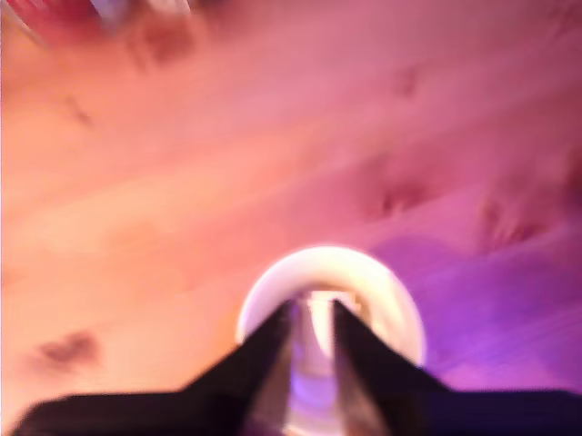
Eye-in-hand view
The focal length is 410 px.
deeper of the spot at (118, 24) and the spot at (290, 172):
the spot at (118, 24)
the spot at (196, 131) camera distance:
0.313 m
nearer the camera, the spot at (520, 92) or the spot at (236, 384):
the spot at (236, 384)
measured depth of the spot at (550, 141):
0.290 m
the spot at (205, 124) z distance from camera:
0.314 m
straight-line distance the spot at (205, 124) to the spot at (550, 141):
0.250 m
